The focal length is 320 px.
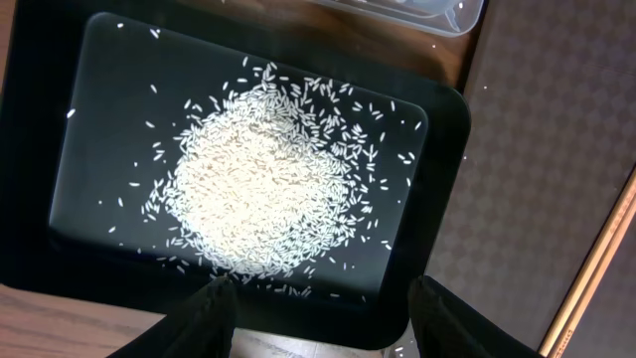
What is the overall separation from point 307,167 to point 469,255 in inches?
6.02

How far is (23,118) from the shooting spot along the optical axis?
190mm

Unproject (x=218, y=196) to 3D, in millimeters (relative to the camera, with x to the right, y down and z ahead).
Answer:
(-74, 12, 232)

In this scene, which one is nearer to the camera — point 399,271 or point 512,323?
point 399,271

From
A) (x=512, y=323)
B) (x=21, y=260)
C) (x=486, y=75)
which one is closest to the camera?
(x=21, y=260)

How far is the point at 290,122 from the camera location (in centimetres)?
23.3

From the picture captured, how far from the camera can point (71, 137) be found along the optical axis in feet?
0.71

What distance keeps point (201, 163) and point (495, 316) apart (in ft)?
0.90

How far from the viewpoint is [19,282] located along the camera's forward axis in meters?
0.19

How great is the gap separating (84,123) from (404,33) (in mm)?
233

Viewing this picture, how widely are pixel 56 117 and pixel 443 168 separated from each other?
262 mm

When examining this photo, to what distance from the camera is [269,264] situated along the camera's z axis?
24.6cm

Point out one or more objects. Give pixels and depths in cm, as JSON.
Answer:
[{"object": "black tray", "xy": [60, 268], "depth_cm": 21.2}]

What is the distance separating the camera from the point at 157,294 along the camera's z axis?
216mm

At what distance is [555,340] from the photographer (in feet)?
0.94

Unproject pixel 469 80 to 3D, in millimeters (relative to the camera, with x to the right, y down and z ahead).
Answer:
(113, -75, 243)

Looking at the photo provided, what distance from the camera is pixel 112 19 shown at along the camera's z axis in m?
0.21

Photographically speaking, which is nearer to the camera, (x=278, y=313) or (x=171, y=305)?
(x=171, y=305)
